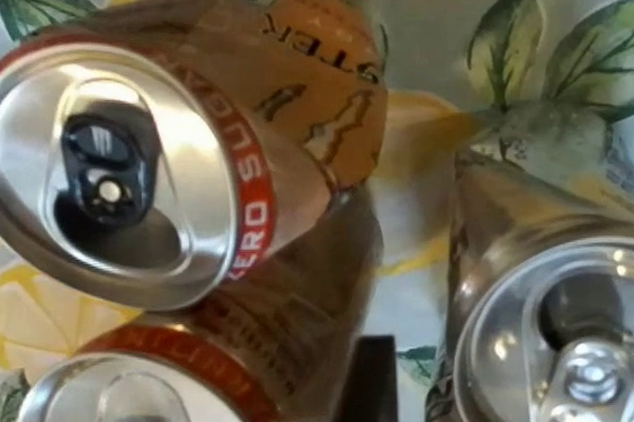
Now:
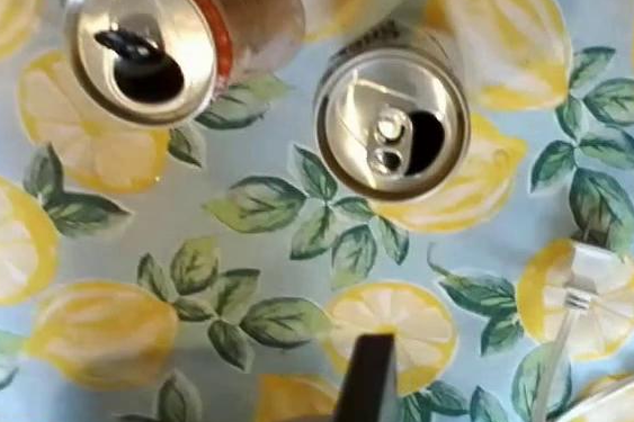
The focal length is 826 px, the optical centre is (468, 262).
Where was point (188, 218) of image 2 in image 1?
out of view
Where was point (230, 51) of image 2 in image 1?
out of view
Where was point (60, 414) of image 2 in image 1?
out of view
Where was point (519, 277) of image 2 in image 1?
out of view
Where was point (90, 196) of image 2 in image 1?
out of view
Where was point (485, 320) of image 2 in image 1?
out of view
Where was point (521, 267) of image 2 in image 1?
out of view
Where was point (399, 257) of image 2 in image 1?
out of view
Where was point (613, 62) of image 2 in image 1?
out of view
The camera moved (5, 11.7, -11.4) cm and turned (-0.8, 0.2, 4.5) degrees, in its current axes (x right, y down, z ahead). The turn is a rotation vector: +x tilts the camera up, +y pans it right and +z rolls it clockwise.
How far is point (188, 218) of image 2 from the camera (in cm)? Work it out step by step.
Same point in image 1: out of view, so can't triangulate
Depth ≈ 46.1 cm
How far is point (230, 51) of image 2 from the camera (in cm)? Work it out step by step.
Same point in image 1: out of view, so can't triangulate
Depth ≈ 28.4 cm
